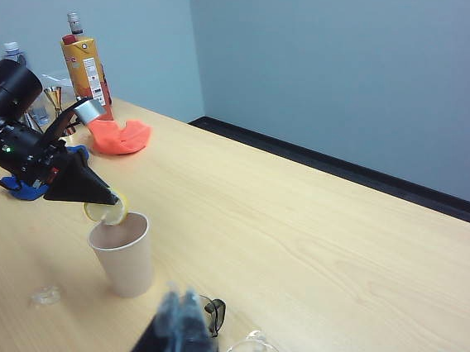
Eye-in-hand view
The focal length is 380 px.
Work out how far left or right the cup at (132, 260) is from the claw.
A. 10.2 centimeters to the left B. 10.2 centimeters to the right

A

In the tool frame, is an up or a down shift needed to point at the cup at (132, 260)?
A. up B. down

B

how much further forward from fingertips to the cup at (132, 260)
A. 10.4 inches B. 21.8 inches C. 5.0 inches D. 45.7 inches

A

